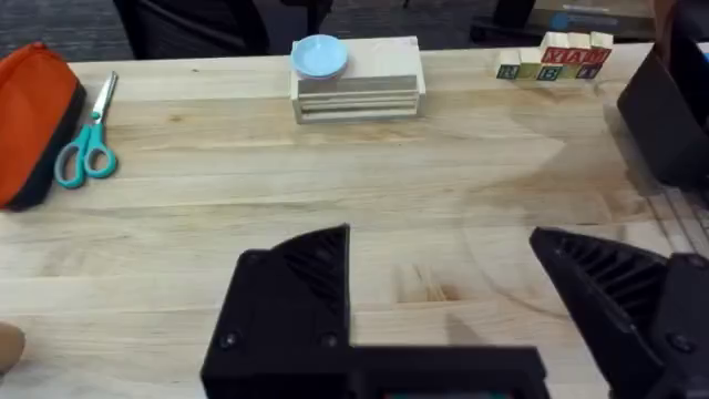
In camera coordinates, the point at [476, 151] has a depth of 22.2 inches.
The photo places the point at [137, 284] at a depth of 19.1 inches.
Comparing how far the point at [82, 78] and the point at [474, 39] are from the camera, the nearer is the point at [82, 78].
Relative to the camera, the point at [462, 242] sits at a depth of 19.8 inches.
Seen from the camera, the point at [563, 108] lies at a depth of 23.5 inches.
